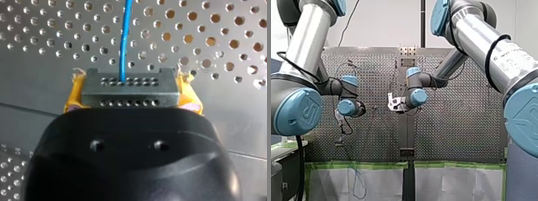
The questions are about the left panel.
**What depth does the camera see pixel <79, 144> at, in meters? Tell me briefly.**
In this image, the depth of pixel <79, 144> is roughly 0.077m.

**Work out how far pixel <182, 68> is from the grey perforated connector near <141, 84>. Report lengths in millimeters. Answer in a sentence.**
distance from pixel <182, 68> to the grey perforated connector near <141, 84> is roughly 125mm

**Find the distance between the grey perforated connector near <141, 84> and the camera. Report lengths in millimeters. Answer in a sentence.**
The grey perforated connector near <141, 84> is at a depth of 126mm.

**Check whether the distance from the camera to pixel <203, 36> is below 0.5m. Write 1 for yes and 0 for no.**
1

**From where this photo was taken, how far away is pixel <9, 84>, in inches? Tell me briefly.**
The camera is separated from pixel <9, 84> by 11.3in.

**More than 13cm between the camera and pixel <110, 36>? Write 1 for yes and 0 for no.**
1

